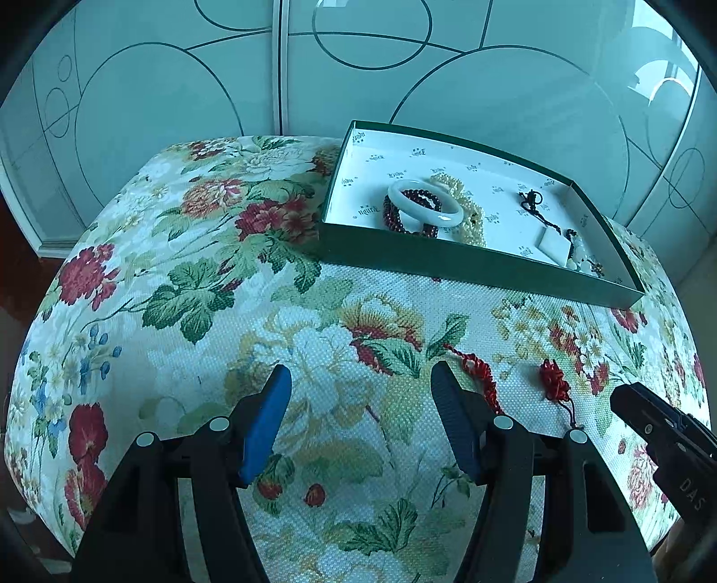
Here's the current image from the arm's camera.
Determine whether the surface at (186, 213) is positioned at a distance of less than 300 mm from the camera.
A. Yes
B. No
A. Yes
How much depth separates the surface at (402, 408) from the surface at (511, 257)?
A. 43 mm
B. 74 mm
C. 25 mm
C. 25 mm
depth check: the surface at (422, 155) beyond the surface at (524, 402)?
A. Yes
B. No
A. Yes
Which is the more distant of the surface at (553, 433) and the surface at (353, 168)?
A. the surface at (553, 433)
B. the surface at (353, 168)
B. the surface at (353, 168)
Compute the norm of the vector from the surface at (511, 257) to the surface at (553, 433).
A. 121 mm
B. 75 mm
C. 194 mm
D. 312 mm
A. 121 mm
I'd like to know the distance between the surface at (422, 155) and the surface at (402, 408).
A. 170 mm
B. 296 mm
B. 296 mm
